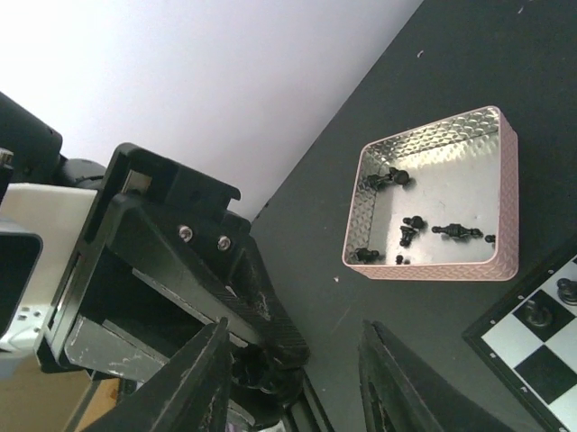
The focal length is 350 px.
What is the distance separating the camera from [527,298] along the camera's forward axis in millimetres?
296

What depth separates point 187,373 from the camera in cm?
6.4

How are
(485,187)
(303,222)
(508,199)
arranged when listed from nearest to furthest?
(508,199) → (485,187) → (303,222)

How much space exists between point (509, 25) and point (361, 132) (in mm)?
232

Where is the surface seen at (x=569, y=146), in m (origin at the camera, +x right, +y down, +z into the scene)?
(0.273, -0.068, 0.335)

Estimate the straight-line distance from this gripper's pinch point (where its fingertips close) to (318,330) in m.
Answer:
0.391

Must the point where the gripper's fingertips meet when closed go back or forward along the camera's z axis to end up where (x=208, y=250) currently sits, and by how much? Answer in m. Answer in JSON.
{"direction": "forward", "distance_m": 0.051}

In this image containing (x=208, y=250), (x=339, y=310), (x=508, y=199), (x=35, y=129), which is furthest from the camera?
(x=339, y=310)

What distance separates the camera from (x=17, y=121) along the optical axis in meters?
0.167

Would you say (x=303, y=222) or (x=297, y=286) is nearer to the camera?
(x=297, y=286)

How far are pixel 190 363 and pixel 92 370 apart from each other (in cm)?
10.1

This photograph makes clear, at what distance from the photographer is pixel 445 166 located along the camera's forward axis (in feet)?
1.385

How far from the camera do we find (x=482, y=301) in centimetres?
33.5

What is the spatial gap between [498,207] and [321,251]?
0.260 metres

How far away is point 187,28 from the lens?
0.553 meters

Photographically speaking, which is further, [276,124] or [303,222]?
[276,124]

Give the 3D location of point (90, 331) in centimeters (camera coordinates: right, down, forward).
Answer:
(-7.1, 4.2, 12.8)

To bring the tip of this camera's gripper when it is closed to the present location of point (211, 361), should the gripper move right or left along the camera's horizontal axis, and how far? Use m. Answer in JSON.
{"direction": "left", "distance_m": 0.018}

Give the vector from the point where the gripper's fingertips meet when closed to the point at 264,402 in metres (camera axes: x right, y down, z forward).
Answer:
(-0.009, 0.025, 0.015)

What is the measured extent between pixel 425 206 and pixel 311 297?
0.199 metres

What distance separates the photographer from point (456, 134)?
1.349 feet

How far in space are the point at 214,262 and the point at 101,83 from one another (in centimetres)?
53.0

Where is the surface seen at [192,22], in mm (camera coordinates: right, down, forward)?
(-145, -306, 551)

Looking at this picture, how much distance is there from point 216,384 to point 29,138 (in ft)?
0.536

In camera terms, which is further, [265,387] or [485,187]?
[485,187]

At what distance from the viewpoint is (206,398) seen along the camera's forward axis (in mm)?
69

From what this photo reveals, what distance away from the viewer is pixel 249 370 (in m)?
0.108
